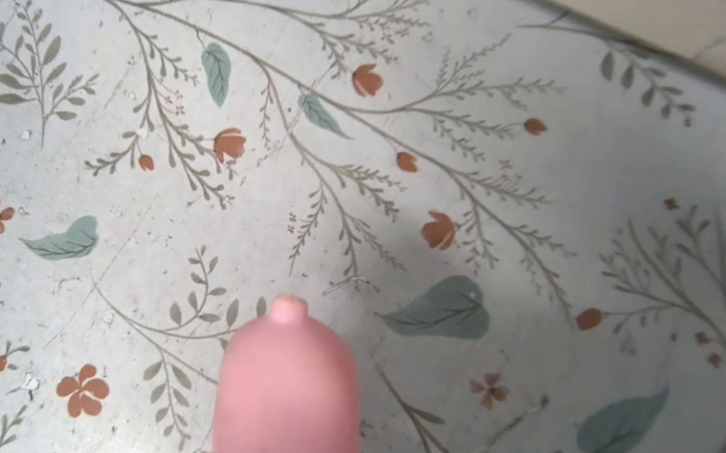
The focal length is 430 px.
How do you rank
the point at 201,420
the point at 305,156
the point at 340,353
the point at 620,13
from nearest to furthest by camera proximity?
1. the point at 340,353
2. the point at 620,13
3. the point at 201,420
4. the point at 305,156

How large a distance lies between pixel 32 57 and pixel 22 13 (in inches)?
0.72

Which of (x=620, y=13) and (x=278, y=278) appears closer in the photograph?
(x=620, y=13)

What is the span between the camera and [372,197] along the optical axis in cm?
15.2

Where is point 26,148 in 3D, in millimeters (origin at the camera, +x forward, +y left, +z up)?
(140, 123, 27)

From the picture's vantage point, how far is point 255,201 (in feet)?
0.481

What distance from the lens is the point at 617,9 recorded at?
0.108m

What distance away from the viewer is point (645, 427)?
147 mm

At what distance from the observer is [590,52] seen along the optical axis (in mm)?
170

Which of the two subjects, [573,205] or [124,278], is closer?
[124,278]

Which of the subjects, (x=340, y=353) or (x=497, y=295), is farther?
(x=497, y=295)

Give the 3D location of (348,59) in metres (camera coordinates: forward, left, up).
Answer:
(0.161, 0.007, 0.056)

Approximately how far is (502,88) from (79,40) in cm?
15.5

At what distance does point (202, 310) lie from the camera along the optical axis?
5.39 inches

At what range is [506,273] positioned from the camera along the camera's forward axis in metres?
0.152

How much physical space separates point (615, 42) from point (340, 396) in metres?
0.156

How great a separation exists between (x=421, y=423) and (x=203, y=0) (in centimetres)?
16.0

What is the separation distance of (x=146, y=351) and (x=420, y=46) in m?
0.138

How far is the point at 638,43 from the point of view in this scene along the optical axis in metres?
0.172

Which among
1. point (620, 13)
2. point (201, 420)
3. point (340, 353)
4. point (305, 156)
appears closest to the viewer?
point (340, 353)

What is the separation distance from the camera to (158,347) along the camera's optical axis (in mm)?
133

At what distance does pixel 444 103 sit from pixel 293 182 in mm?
59

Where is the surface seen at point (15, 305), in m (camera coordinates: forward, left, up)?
(0.129, 0.121, -0.025)
